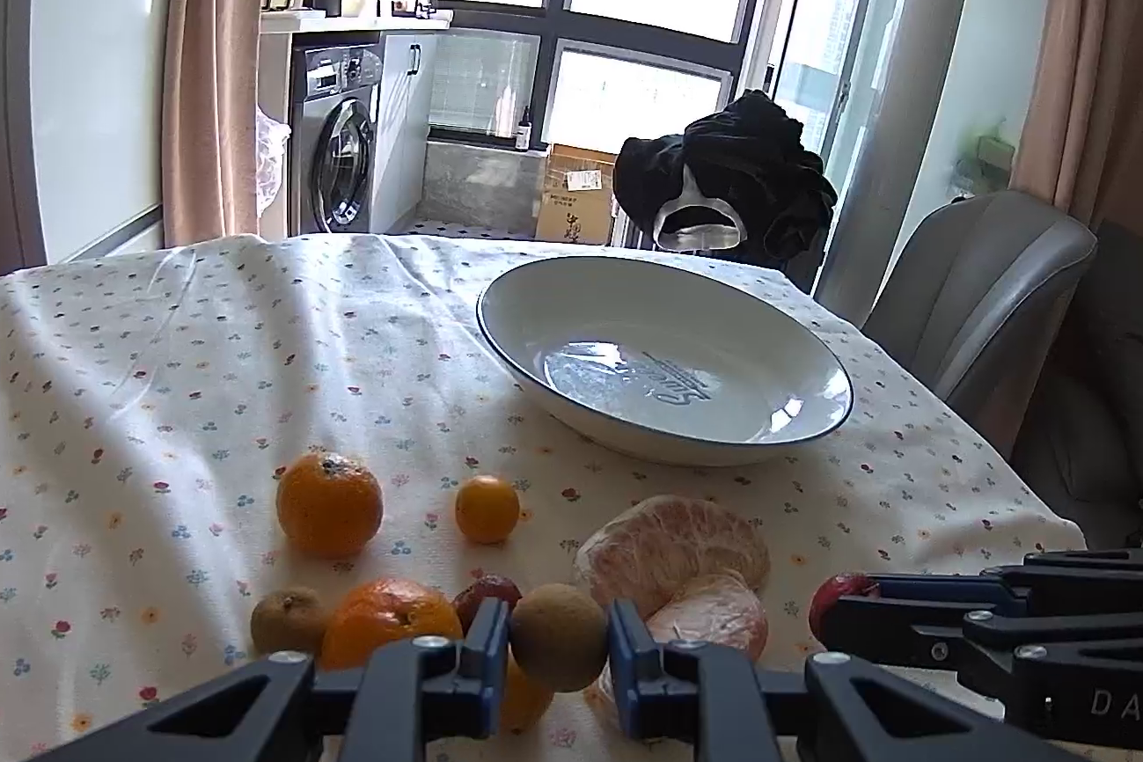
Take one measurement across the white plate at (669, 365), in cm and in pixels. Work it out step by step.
True size ≈ 19.5 cm
Edges: (478, 314), (848, 412)
Apparent size = √((848 − 478)² + (412 − 314)²) = 383 px
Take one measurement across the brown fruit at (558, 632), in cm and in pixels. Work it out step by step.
True size ≈ 2.3 cm
Edges: (558, 584), (558, 691)
Apparent size = 691 − 584 = 107 px
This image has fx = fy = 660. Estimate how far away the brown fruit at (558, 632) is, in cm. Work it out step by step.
Distance from the camera = focal length × true size / apparent size = 660 × 2.3 / 107 = 14.2 cm
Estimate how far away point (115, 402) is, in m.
0.263
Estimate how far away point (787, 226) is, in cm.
113.9
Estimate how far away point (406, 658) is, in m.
0.098
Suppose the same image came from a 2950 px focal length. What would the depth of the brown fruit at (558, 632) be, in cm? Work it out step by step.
Distance from the camera = focal length × true size / apparent size = 2950 × 2.3 / 107 = 63.4 cm
